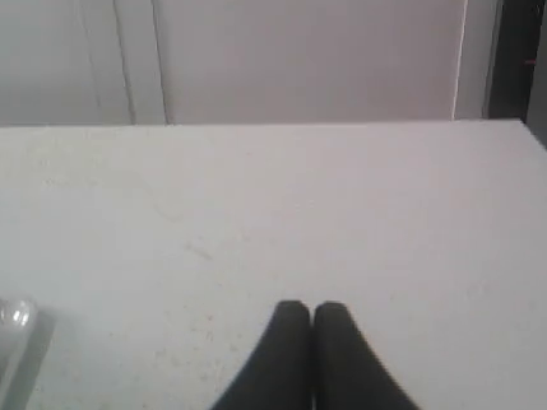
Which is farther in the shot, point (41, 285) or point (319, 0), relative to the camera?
point (319, 0)

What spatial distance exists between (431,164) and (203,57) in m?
0.477

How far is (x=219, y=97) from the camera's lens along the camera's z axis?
1.017 metres

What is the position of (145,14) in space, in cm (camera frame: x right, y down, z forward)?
(-19.1, -28.6, 95.1)

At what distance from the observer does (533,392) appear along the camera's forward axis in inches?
15.07

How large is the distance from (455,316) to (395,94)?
630mm

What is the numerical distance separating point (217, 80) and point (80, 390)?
0.687 meters

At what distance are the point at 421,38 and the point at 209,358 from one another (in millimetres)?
717

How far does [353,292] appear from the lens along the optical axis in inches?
18.41

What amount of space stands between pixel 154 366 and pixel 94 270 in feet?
0.396

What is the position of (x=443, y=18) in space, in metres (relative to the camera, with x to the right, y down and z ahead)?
(0.262, -0.288, 0.956)

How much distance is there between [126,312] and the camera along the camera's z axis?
453 millimetres

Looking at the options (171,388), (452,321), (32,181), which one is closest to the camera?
(171,388)

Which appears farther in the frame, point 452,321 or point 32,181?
point 32,181

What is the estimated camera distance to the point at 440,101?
1.019m

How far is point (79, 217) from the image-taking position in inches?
22.30

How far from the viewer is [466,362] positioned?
0.405 metres

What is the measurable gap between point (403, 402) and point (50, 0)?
987mm

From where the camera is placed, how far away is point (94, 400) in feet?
1.265

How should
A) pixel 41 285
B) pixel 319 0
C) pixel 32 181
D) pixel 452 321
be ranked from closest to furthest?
pixel 452 321 → pixel 41 285 → pixel 32 181 → pixel 319 0

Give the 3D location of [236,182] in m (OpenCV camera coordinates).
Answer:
(-0.036, -0.022, 0.618)

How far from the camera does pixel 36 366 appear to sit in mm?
411

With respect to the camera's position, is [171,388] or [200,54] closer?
[171,388]
